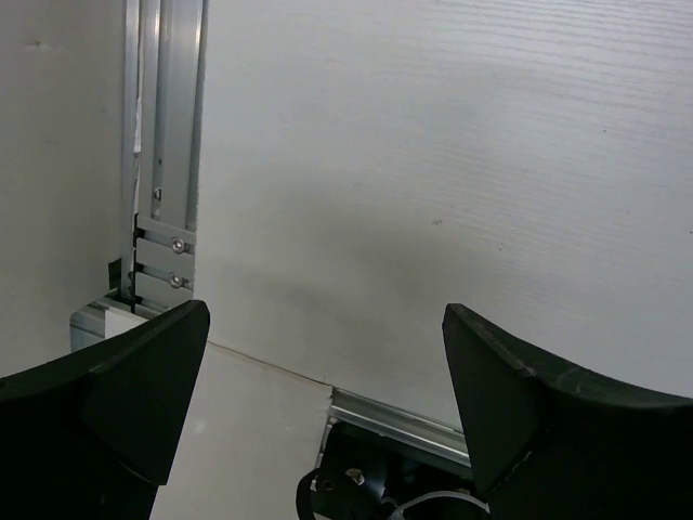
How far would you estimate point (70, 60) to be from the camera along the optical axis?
26.8cm

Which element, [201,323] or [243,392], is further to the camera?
[243,392]

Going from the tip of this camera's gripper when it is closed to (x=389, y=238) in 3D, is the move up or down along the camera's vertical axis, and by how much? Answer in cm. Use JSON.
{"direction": "up", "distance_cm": 3.2}

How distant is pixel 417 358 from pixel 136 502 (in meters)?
0.20

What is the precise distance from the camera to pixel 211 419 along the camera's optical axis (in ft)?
1.11

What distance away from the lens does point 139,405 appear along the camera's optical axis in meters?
0.10

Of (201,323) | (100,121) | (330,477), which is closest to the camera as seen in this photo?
(201,323)

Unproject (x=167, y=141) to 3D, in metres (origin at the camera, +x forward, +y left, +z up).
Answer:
(0.292, 0.118, 0.085)

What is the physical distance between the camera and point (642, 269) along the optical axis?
22.2 cm

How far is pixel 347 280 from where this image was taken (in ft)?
0.89

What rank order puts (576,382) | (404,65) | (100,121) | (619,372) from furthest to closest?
(100,121) > (619,372) > (404,65) > (576,382)

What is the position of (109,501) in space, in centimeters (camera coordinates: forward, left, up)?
(9.0, 4.9, -5.1)

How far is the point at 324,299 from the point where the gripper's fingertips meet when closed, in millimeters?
131

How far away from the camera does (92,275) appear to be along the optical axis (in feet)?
1.13

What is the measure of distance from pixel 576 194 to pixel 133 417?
0.22 meters

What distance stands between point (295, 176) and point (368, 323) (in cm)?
10.5

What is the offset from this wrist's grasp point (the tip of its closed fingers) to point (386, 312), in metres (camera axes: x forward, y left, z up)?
(0.122, -0.036, -0.014)

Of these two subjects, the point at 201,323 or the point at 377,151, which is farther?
the point at 377,151

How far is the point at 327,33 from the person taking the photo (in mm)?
226

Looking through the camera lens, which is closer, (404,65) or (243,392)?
(404,65)

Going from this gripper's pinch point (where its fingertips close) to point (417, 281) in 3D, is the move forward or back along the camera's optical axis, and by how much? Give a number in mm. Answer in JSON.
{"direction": "forward", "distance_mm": 109}

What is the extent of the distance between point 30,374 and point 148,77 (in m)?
0.26

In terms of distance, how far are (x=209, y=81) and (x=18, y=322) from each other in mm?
214

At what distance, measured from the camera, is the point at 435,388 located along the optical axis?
28.0 cm

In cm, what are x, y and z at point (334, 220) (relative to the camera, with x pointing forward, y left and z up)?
(26.0, 0.3, 2.7)

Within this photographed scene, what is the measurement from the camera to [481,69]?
0.695ft

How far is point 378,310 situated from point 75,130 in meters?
0.24
